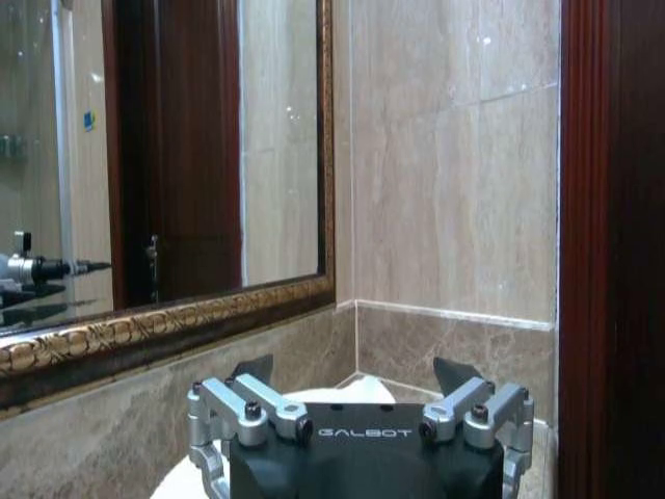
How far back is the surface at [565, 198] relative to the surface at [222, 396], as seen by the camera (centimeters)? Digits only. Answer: 37.7
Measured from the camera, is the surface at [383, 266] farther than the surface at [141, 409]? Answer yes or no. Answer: yes
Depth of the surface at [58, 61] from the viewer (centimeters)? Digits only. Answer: 157.2
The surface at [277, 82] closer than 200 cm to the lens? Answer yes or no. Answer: yes
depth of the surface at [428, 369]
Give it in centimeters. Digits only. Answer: 64.4
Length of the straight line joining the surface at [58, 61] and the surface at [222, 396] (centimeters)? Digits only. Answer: 203.0
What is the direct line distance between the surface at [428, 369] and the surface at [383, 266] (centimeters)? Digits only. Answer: 17.7
